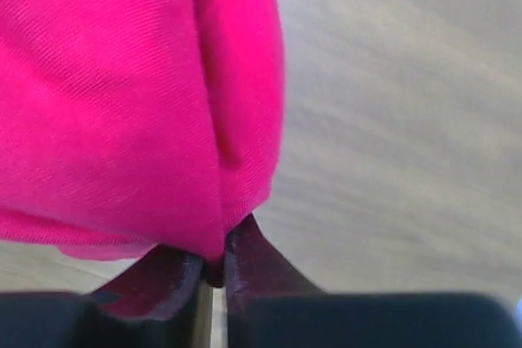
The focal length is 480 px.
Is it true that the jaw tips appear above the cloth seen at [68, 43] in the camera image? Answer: no
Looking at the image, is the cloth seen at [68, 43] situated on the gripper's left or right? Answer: left
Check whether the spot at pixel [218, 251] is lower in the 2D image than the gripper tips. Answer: yes
